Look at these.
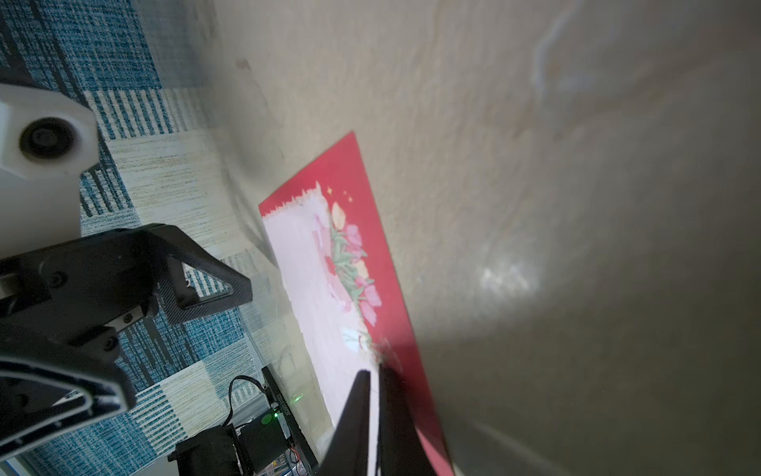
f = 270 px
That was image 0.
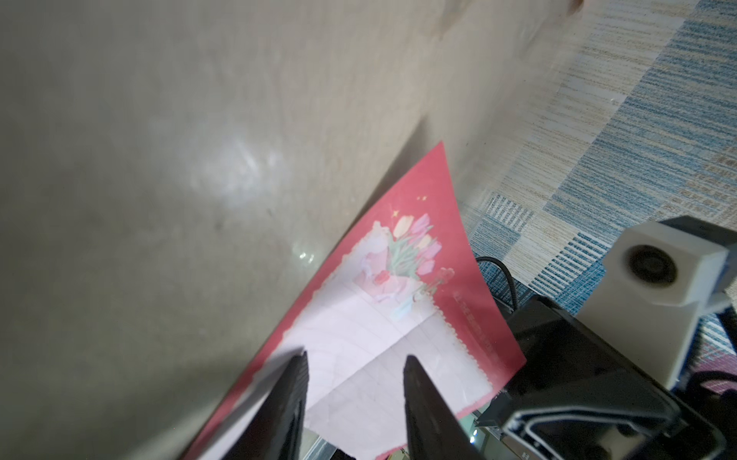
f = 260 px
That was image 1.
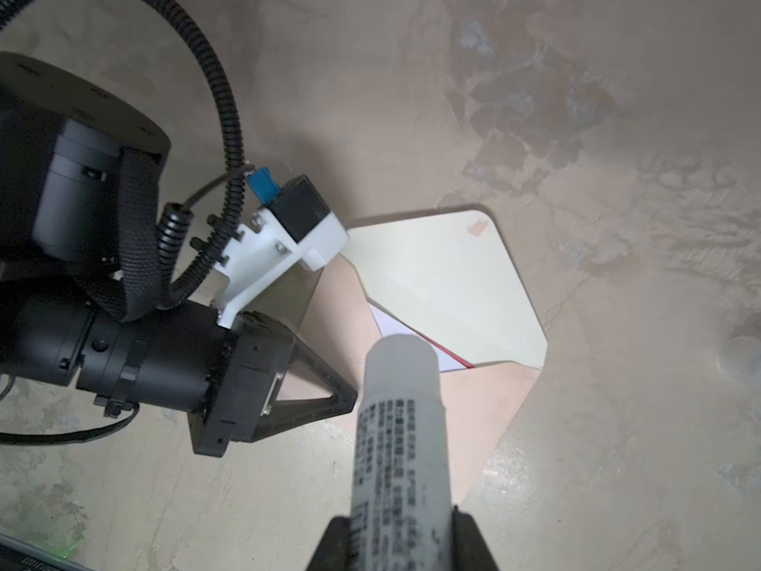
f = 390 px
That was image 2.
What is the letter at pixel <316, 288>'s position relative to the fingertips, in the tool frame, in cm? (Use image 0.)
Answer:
Left: 2.8 cm, up: 0.6 cm and forward: 4.5 cm.
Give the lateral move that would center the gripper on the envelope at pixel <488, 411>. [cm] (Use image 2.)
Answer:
Right: 6.3 cm.
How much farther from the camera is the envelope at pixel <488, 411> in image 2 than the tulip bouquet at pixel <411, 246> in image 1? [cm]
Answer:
17.2 cm.
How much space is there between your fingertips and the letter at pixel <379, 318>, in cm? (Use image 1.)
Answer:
2.4 cm.
